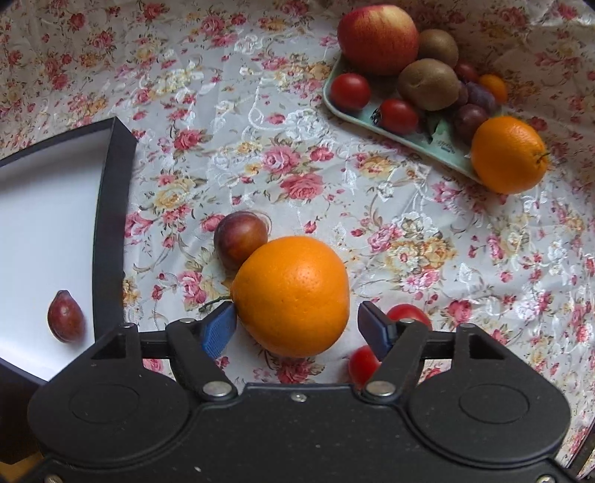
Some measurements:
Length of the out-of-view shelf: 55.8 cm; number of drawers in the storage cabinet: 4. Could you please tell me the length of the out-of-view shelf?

The out-of-view shelf is 55.8 cm long.

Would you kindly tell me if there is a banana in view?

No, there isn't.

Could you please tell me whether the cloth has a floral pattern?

Yes, the cloth is printed with flowers.

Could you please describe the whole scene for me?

A black gripper is positioned around a large orange on a flowery tablecloth, with a dark plum-like fruit and some small red fruits nearby. At the upper right, a pale green tray holds a mix of fruit, including an orange, brown kiwi-like fruits and small red tomatoes. At the left is a white surface with a raised black border, with one dark reddish fruit on it.

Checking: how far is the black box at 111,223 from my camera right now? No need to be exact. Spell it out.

seventeen centimetres

